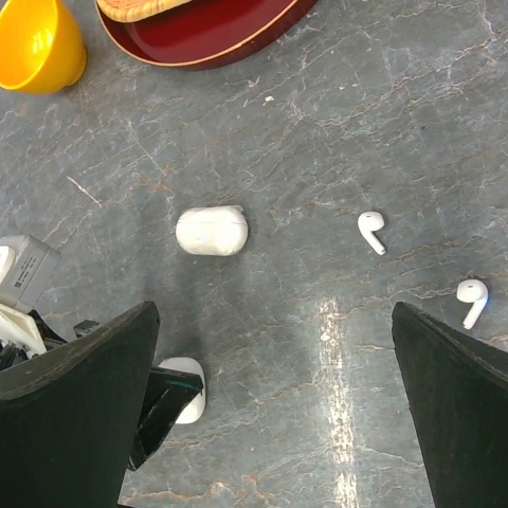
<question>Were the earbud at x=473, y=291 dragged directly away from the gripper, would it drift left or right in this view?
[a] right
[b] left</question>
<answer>a</answer>
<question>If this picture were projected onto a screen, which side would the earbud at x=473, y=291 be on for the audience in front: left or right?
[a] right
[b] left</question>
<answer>a</answer>
